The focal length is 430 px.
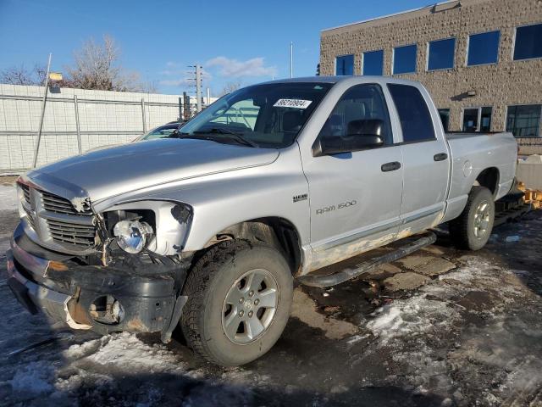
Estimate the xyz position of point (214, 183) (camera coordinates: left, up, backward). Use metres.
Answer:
(0.36, 0.13, -2.73)

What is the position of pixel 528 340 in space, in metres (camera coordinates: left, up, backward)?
(-1.95, -1.04, -3.27)

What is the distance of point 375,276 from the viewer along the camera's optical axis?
4.64m

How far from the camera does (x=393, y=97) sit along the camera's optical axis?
4.14 metres

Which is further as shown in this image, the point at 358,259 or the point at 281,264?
the point at 358,259

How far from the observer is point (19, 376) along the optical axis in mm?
2779

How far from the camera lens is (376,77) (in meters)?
4.10

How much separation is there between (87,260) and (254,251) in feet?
3.37

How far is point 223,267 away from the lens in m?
2.63

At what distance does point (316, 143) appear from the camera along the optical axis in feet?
10.7

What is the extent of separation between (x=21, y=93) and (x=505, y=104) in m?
19.5

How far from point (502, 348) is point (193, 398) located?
2231 mm

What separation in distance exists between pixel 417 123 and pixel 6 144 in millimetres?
13501

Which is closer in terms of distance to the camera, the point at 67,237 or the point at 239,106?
the point at 67,237

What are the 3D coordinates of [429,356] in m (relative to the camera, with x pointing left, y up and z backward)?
(-1.13, -1.08, -3.06)

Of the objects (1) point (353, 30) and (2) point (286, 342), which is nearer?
(2) point (286, 342)

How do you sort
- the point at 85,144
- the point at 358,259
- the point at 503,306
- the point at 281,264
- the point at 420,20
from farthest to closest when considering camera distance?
the point at 420,20, the point at 85,144, the point at 358,259, the point at 503,306, the point at 281,264

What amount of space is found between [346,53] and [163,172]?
24.4 m

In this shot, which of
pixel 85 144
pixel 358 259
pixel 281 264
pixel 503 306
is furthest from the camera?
pixel 85 144

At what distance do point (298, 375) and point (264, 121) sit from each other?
6.66 ft

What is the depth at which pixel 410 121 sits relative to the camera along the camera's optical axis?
4.30 meters

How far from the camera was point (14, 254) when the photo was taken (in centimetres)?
298

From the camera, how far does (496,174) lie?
563 cm
